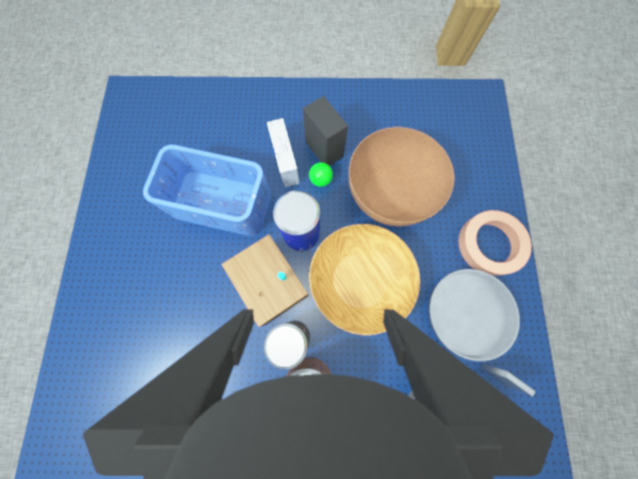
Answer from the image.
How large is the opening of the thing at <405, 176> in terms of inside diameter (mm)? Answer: around 168mm
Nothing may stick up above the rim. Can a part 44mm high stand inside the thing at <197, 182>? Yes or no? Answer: yes
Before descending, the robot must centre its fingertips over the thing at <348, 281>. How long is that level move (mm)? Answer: around 89mm
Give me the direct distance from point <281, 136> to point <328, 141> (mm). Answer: around 91mm
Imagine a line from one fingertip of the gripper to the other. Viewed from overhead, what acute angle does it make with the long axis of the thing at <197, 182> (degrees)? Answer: around 13 deg
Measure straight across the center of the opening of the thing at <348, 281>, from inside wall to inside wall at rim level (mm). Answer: around 171mm
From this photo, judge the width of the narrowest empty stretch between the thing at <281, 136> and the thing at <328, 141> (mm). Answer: around 34mm
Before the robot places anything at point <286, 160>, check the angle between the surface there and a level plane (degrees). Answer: around 0 deg
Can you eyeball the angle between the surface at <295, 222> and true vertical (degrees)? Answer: around 90 deg
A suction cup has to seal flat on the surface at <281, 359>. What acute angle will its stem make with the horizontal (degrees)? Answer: around 89 deg
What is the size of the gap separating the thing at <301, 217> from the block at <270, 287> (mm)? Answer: around 16mm
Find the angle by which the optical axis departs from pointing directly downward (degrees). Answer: around 14 deg
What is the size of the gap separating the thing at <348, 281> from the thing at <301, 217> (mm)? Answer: around 14mm
